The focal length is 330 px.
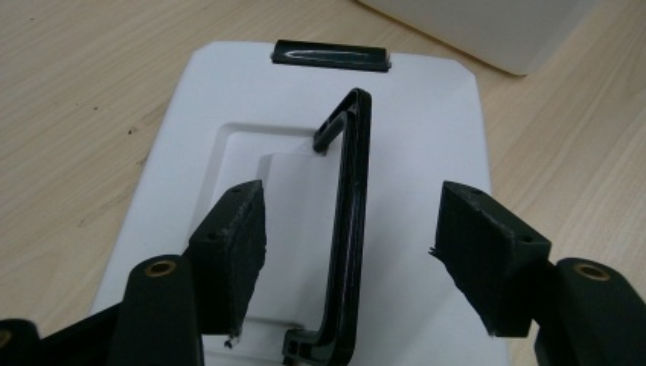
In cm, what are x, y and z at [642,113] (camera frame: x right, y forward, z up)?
(20.7, 21.2, 4.4)

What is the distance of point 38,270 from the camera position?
6.92 inches

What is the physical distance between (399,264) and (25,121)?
0.254 metres

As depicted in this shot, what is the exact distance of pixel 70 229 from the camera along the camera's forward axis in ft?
0.607

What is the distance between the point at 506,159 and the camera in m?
0.200

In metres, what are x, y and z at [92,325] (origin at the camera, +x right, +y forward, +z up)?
(-0.043, 0.062, -0.027)

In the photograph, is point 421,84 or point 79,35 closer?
point 421,84

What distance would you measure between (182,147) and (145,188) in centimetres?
2.8

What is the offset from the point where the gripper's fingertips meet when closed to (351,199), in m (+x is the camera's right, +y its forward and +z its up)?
(-0.001, -0.001, 0.001)

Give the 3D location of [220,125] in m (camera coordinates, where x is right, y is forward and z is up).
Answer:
(-0.055, 0.180, 0.031)

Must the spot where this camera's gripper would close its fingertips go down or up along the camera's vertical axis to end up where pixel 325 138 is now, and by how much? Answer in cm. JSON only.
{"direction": "up", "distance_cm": 2.9}

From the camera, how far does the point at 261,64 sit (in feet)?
0.646

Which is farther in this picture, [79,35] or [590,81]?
[79,35]

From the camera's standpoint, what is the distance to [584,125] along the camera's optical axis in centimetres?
20.9

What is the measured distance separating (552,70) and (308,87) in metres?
0.174

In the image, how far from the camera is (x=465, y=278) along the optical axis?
3.40 inches

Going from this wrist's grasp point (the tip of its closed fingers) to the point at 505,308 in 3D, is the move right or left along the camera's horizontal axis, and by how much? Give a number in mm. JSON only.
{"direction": "right", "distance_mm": 30}

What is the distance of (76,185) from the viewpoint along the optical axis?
196 millimetres

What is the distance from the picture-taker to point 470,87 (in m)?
0.188

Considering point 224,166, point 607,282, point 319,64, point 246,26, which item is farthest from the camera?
point 246,26

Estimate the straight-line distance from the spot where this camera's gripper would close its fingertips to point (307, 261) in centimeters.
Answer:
5.1

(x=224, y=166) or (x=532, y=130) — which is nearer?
(x=224, y=166)

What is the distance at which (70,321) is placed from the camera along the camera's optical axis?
165 millimetres

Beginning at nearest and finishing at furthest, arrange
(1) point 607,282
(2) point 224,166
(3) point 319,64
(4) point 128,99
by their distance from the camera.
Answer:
1. (1) point 607,282
2. (2) point 224,166
3. (3) point 319,64
4. (4) point 128,99

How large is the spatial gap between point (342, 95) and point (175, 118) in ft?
0.306

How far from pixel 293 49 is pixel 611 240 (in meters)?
0.208

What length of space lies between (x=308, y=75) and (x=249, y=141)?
5.3 centimetres
